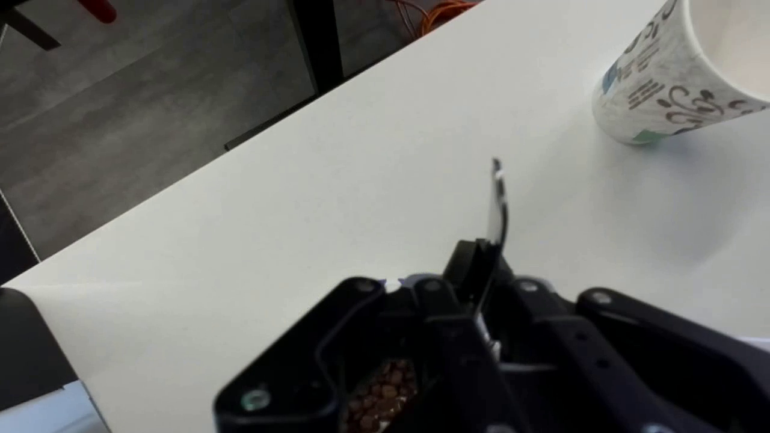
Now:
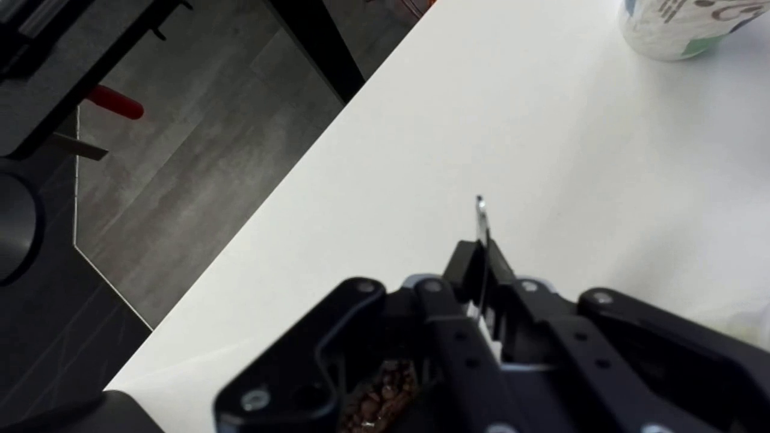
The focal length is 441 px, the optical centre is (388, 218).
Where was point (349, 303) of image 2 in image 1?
on the gripper
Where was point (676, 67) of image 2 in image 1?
[625, 148]
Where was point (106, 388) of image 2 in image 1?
[5, 285]
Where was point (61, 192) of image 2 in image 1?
out of view
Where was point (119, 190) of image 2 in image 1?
[41, 90]
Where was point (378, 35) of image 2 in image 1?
[365, 31]
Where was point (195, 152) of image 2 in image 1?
[142, 78]
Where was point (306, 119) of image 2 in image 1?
[270, 85]
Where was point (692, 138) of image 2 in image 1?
[620, 209]
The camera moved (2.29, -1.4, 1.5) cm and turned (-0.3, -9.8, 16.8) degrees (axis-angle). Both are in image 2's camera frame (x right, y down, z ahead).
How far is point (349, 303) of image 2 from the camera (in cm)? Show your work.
Match in image 1: it moves with the camera, so can't triangulate
Estimated depth: about 11.7 cm
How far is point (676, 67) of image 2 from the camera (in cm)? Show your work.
Match in image 1: (625, 148)
Lens distortion: small
Without the rotation = (625, 148) rotated by (0.3, 9.8, -16.8) degrees = (696, 53)
Parallax in x = 696 - 676 = 20 px
Pixels from centre = 696 - 388 = 308 px
Depth = (focal length * move right - pixels from centre * move ahead) / parallax = (441 * 2.29 - 308 * 1.5) / 20 = (1009.89 - 462) / 20 = 547.89 / 20 = 27.4 cm
